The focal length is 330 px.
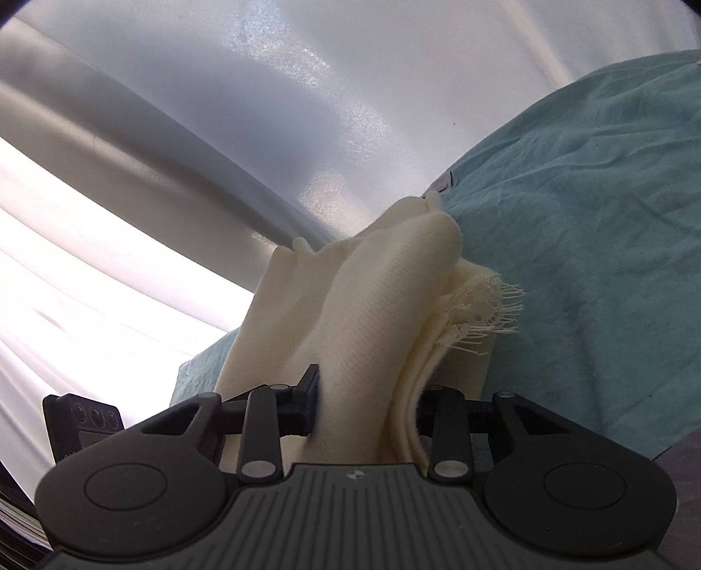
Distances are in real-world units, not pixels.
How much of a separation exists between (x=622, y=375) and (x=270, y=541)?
0.451 ft

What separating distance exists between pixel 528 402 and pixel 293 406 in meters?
0.069

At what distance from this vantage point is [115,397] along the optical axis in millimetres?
739

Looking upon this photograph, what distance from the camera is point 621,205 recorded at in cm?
12.5

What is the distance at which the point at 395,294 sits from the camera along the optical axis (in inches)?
4.23

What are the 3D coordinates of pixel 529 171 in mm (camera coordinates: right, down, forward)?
(122, -87, 191)

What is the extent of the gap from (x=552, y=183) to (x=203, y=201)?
1.232 feet

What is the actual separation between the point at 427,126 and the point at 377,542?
343 millimetres

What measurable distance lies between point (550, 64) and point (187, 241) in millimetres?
480

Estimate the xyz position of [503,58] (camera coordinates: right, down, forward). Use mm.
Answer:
(140, -225, 222)

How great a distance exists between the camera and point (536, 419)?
0.072 m

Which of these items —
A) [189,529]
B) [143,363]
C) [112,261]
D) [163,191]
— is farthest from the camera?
[143,363]

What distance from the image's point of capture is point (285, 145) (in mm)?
322

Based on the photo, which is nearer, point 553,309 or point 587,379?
point 587,379

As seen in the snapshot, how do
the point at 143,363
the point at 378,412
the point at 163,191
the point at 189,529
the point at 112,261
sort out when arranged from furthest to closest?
1. the point at 143,363
2. the point at 112,261
3. the point at 163,191
4. the point at 378,412
5. the point at 189,529

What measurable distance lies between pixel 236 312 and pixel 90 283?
327 mm

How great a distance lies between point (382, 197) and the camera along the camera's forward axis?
14.79 inches

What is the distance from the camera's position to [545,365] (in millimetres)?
132

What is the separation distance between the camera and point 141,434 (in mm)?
59

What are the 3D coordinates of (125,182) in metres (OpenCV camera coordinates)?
(-0.289, -0.143, 0.315)

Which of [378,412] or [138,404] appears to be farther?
[138,404]

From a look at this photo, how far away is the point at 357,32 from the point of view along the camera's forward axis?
0.220m

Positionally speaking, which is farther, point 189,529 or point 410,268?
point 410,268
